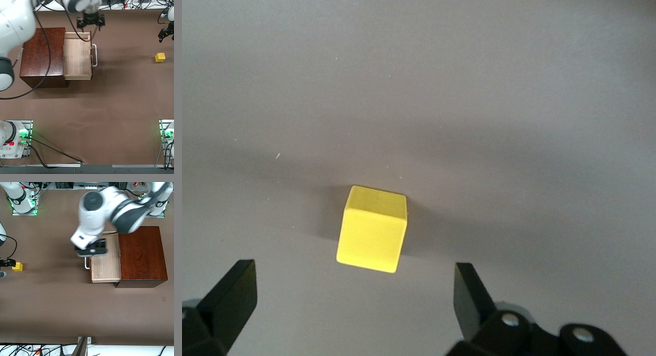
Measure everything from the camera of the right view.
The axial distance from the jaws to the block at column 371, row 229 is 97 millimeters.
